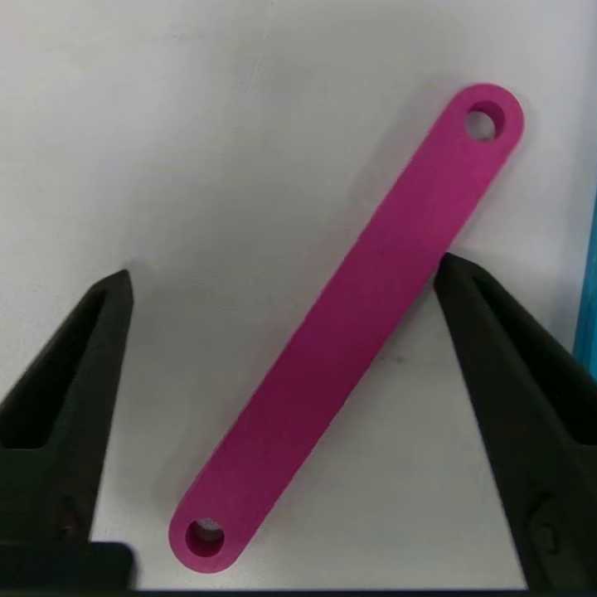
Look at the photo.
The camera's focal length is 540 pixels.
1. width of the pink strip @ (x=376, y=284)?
A gripper closing on the pink strip @ (x=376, y=284) needs an opening of about 17 millimetres.
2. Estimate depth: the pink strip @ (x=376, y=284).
Relative to the camera, the pink strip @ (x=376, y=284) sits at a depth of 119 millimetres.
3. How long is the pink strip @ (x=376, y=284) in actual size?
Along its longest axis, the pink strip @ (x=376, y=284) measures 126 millimetres.
